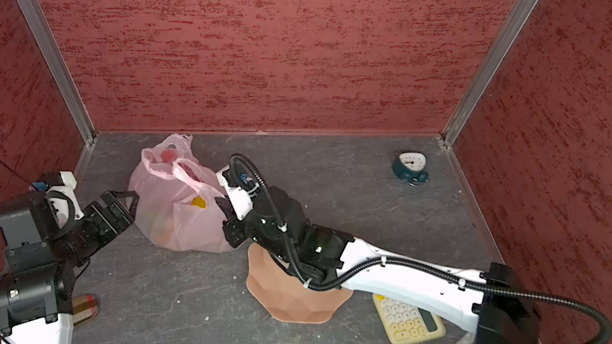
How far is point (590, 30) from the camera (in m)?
0.758
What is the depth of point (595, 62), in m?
0.747
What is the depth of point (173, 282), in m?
0.922
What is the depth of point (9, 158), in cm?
88.1
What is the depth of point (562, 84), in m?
0.826
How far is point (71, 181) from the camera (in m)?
0.616
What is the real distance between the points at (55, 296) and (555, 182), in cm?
100.1
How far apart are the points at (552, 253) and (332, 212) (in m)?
0.502
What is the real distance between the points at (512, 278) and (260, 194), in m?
0.340
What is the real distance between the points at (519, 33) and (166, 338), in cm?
113.6
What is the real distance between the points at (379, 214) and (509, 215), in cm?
32.9
